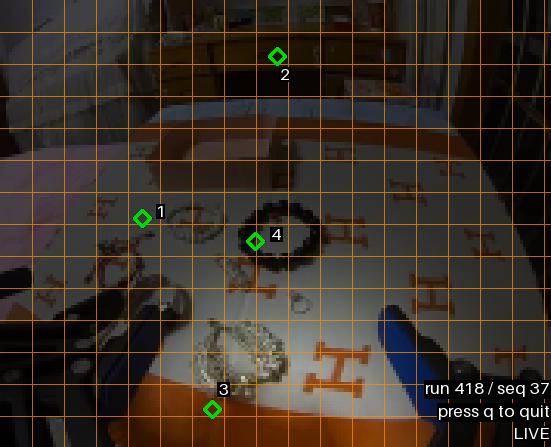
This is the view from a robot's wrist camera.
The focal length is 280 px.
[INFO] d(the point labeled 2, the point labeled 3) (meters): 1.213
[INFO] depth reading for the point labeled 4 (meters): 0.298
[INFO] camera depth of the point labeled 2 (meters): 1.039
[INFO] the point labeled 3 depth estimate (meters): 0.181
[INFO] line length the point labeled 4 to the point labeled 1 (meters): 0.161
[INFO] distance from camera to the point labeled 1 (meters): 0.339
